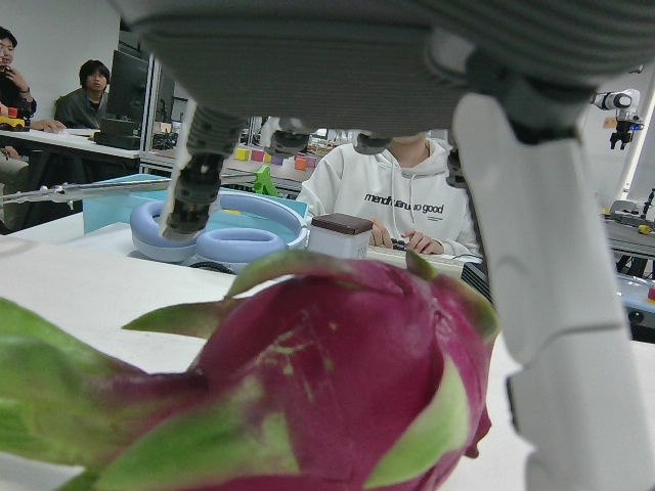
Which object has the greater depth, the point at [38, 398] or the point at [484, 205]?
The point at [38, 398]
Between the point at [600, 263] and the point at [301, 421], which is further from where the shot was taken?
The point at [301, 421]
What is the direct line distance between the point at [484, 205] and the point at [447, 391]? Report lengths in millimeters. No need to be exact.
82 millimeters
